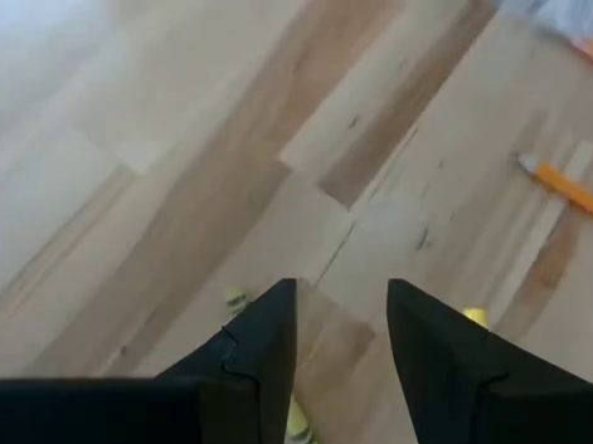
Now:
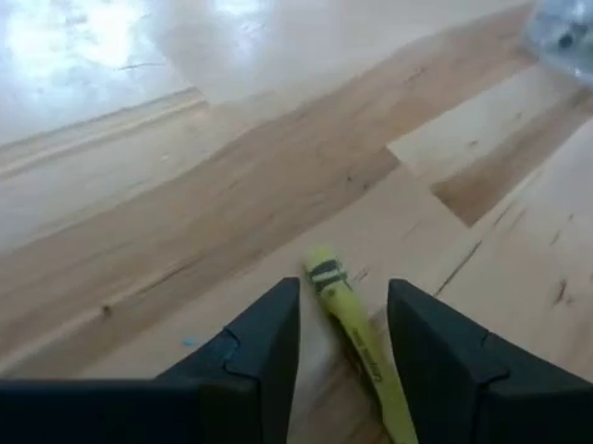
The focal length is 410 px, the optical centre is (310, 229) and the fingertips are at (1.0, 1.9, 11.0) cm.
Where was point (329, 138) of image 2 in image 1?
[231, 169]
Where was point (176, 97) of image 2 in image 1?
[112, 180]
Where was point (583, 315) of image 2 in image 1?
[440, 251]
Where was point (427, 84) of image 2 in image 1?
[314, 64]
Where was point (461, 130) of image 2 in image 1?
[344, 109]
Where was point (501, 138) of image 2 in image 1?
[383, 102]
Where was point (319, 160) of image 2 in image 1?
[227, 193]
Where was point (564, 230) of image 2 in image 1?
[433, 180]
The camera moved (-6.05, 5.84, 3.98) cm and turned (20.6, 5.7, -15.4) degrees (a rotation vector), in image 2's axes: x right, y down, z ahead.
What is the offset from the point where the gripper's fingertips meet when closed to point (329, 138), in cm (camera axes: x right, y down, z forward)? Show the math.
Match in image 1: (231, 169)
Lens distortion: small
Corrected for the turn = (231, 169) rotated by (-20.6, -5.7, 15.4) degrees = (187, 292)
Shift in y = 292 - 138 = 154 px
Pixels from centre = 292 - 229 = 63 px
Depth = (focal length × move down - pixels from centre × move ahead) / shift = (410 × 5.84 - 63 × 3.98) / 154 = (2394.4 - 250.74) / 154 = 2143.66 / 154 = 13.9 cm
Right of the camera = (x - centre x) × depth / focal length = (329 - 310) × 13.9 / 410 = 0.6 cm
Down from the camera = (y - centre y) × depth / focal length = (138 - 229) × 13.9 / 410 = -3.1 cm
From the fingertips = (right, down, depth) - fingertips = (0.6, -3.1, 13.9) - (1.0, 1.9, 11.0) = (-0.4, -5.0, 2.9) cm
Between the fingers? no
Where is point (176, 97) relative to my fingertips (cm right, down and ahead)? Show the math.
Match in image 1: (112, 180)
Lens distortion: small
Corrected for the turn = (112, 180) rotated by (-20.6, -5.7, 15.4) degrees = (61, 269)
Shift in y = 269 - 97 = 172 px
Pixels from centre = 269 - 229 = 40 px
Depth = (focal length × move down - pixels from centre × move ahead) / shift = (410 × 5.84 - 40 × 3.98) / 172 = (2394.4 - 159.2) / 172 = 2235.2 / 172 = 13.0 cm
Right of the camera = (x - centre x) × depth / focal length = (176 - 310) × 13.0 / 410 = -4.2 cm
Down from the camera = (y - centre y) × depth / focal length = (97 - 229) × 13.0 / 410 = -4.2 cm
From the fingertips = (right, down, depth) - fingertips = (-4.2, -4.2, 13.0) - (1.0, 1.9, 11.0) = (-5.2, -6.1, 2.0) cm
Between the fingers? no
